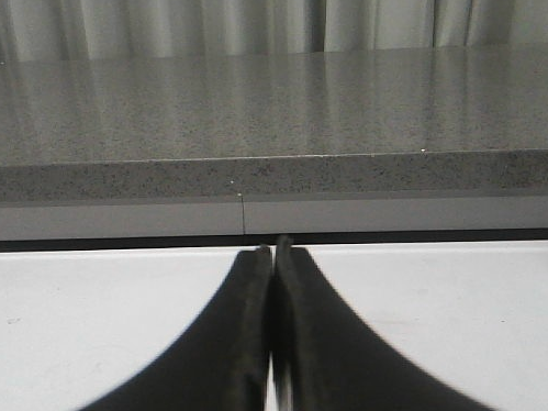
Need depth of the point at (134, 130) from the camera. around 61.9 centimeters
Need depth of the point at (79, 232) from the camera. around 55.9 centimeters
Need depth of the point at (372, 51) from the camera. around 106.4 centimeters
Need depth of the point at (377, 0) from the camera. around 104.9 centimeters
